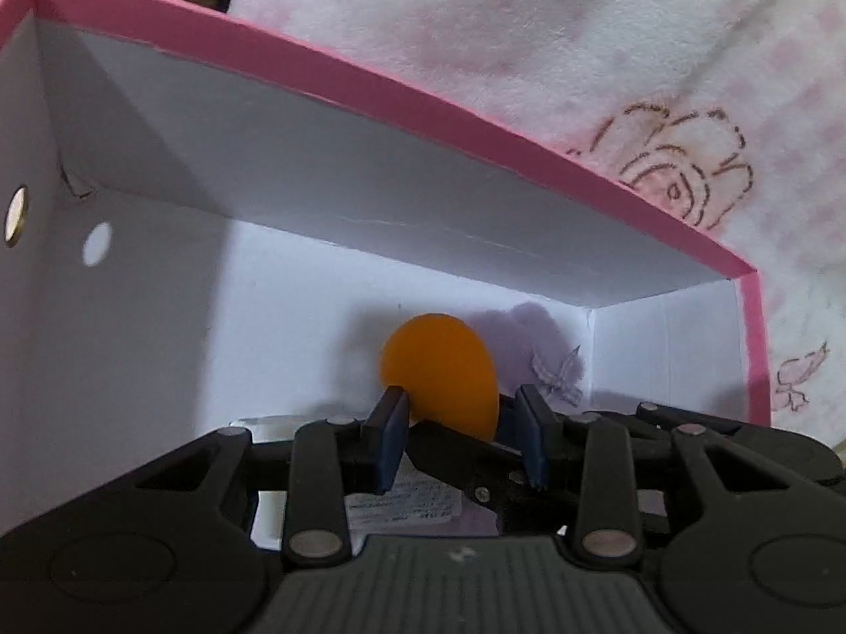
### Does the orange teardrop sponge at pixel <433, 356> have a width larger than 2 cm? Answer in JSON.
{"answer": true}

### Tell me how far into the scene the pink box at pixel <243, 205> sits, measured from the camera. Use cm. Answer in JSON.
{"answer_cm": 16.7}

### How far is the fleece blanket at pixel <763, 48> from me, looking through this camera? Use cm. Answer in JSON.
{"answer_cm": 15.3}

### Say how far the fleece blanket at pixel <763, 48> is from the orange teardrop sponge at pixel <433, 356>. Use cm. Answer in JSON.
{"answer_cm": 17.1}

